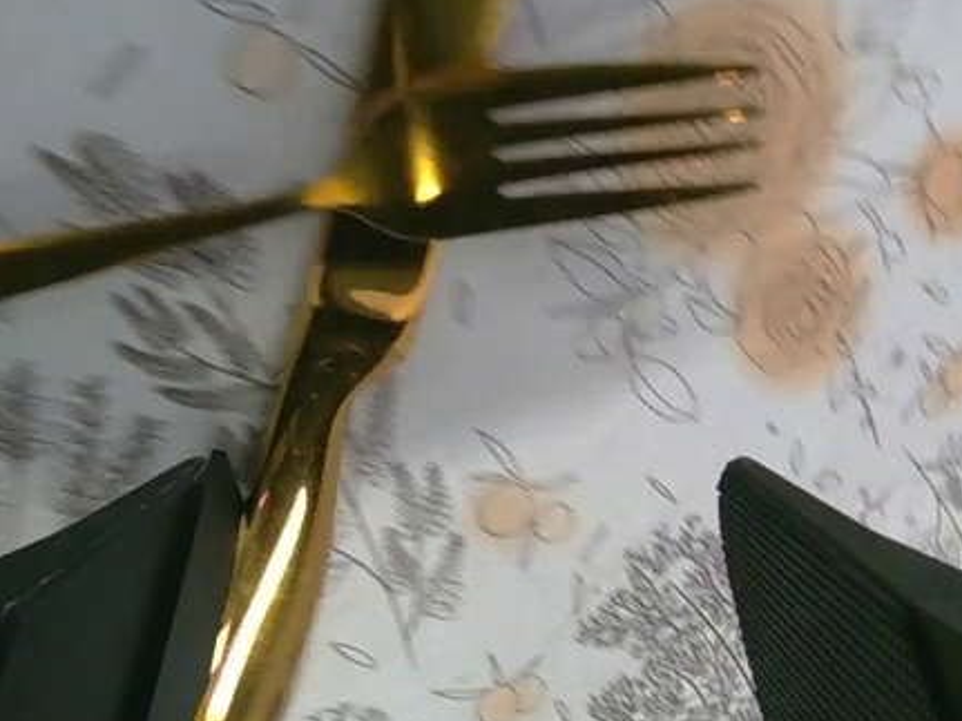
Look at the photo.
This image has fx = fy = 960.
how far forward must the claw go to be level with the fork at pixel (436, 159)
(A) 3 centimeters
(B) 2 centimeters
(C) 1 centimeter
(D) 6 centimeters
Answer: A
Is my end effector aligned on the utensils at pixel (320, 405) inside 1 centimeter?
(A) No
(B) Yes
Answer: A
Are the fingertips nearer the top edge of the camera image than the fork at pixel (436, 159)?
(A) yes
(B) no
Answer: B
